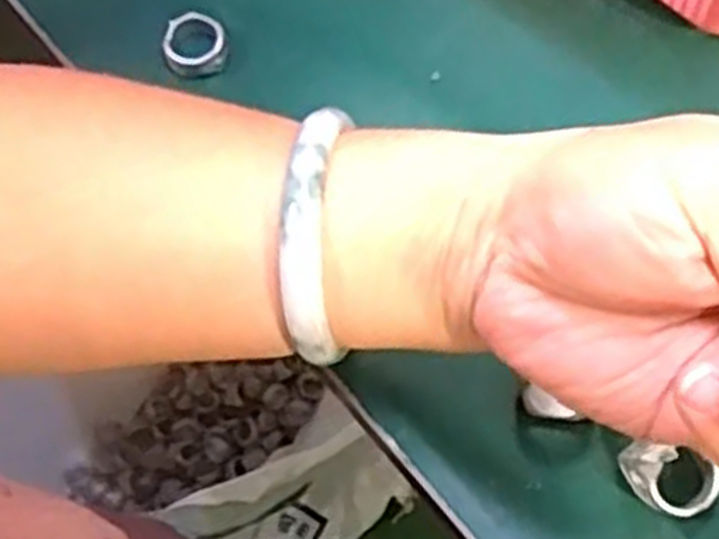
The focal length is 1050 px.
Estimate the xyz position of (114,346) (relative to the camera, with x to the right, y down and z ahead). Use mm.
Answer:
(-68, 21, 290)

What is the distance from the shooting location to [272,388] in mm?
997

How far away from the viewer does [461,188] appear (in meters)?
0.253

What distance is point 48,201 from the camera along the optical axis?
0.265 m

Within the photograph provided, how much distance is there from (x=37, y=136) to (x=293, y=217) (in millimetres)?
72

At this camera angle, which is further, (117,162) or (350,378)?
(350,378)

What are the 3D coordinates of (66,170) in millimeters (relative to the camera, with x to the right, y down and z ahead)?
(-74, -25, 266)

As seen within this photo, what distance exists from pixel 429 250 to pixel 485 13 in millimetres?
173

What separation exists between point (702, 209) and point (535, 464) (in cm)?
12.8

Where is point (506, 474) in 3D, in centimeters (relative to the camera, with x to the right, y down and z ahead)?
(4.5, 6.3, 31.8)

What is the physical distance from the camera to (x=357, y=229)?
0.256 meters

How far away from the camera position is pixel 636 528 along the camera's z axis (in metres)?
0.309

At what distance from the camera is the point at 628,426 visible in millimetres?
243

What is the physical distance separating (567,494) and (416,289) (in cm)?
9.7

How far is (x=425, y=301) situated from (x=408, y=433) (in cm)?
7.6

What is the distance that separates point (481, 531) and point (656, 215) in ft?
0.441

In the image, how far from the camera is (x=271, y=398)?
0.994m

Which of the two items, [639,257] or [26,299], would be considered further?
[26,299]

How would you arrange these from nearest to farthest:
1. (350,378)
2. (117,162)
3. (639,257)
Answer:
(639,257) < (117,162) < (350,378)

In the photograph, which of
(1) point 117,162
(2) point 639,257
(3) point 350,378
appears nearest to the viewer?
(2) point 639,257

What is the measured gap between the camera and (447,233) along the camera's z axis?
25.3 centimetres

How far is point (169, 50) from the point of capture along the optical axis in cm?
37.4
